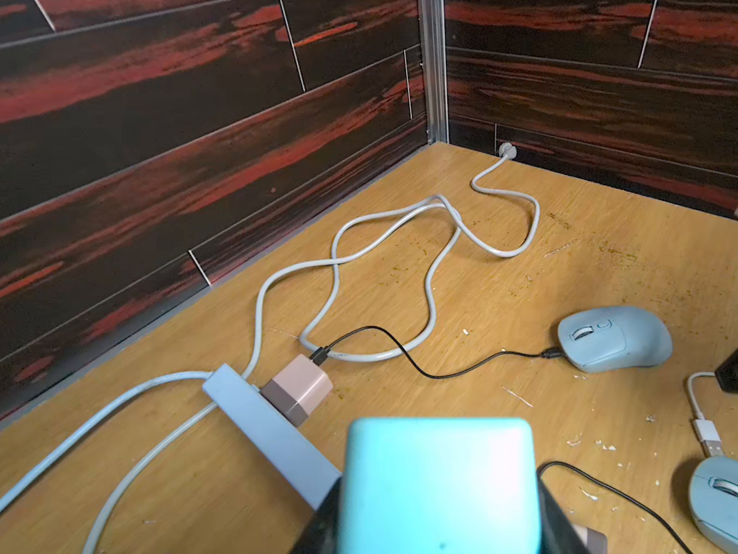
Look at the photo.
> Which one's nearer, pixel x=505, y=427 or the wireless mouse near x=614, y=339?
Pixel x=505, y=427
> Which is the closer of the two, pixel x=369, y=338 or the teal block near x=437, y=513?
The teal block near x=437, y=513
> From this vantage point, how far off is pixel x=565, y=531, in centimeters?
6.2 cm
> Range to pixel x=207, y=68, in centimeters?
44.3 cm
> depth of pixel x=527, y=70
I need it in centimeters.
55.9 cm
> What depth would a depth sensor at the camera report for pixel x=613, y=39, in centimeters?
45.5 cm
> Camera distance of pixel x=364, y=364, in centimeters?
37.8 cm
